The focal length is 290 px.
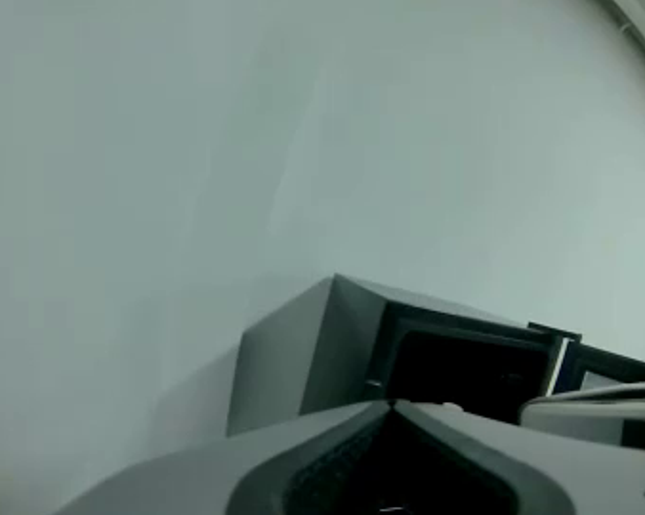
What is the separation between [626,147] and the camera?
2.680 ft

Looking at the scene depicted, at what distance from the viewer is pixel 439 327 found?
35.7 cm

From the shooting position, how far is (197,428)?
0.59m

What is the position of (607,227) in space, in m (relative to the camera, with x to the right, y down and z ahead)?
(1.149, -0.130, 0.816)

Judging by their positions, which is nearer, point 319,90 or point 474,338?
point 474,338

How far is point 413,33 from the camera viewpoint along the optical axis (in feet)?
2.21

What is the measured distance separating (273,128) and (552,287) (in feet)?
3.25

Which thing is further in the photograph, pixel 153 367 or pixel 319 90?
pixel 319 90

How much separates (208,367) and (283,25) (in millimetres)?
776

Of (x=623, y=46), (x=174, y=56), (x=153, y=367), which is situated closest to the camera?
(x=174, y=56)

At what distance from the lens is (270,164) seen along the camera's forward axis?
596 mm

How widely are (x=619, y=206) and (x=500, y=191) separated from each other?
0.74 meters

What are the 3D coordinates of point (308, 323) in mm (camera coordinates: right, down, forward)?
(-37, 158, 692)

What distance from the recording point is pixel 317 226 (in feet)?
2.23

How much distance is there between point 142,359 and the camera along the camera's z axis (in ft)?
1.74

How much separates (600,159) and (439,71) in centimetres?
79.8

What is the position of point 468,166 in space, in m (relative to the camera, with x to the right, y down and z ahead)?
(0.403, -0.262, 0.721)

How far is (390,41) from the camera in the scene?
667 mm

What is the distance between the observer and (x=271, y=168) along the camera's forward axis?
59.8 cm

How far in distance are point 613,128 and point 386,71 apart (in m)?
1.10

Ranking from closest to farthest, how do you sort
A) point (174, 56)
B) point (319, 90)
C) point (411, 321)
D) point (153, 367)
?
1. point (411, 321)
2. point (174, 56)
3. point (153, 367)
4. point (319, 90)

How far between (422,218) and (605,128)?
102.6cm

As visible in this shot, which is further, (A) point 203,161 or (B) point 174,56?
(A) point 203,161
